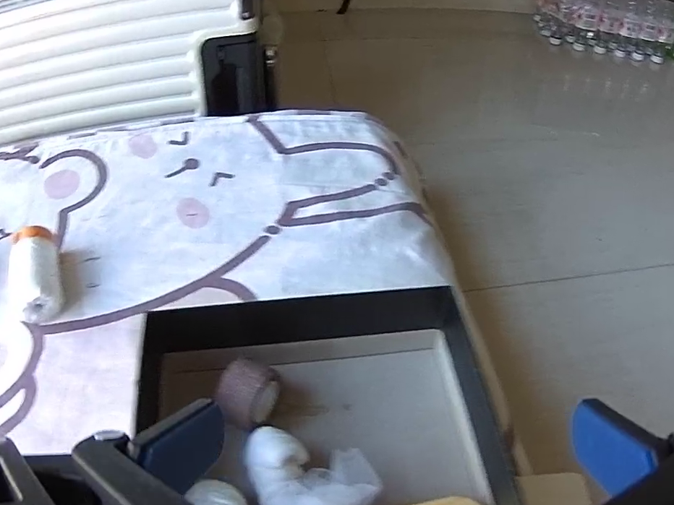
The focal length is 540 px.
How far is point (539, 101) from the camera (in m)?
1.036
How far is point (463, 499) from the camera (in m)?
0.288
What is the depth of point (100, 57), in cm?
48.9
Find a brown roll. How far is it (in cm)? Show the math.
Pixel: (249, 383)
Edge pixels: (217, 382), (275, 406)
Span in pixels = √((275 - 217)² + (406 - 382)²) = 63 px
Actual span ≈ 3.8 cm
Depth = focal length × actual span / span in pixels = 540 × 3.8 / 63 = 32.6 cm
